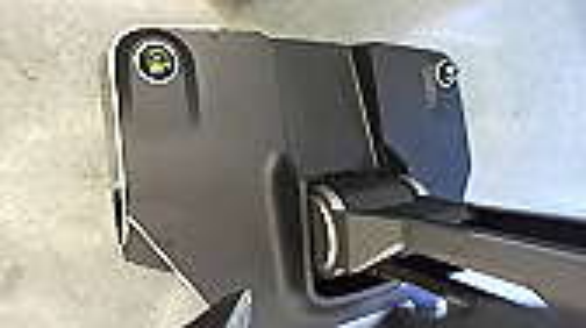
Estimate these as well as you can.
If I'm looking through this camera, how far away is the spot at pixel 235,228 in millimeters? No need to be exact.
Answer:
436
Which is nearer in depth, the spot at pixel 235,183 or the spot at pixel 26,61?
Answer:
spot at pixel 235,183
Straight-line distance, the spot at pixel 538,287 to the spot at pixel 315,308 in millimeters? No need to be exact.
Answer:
301
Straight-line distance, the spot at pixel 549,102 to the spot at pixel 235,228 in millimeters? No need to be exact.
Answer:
1565
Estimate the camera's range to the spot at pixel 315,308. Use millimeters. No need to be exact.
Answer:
465
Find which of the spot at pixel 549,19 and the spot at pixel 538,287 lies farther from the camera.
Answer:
spot at pixel 549,19
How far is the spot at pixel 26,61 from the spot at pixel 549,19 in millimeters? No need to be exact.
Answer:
1823
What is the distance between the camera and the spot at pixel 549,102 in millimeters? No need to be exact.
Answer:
1378
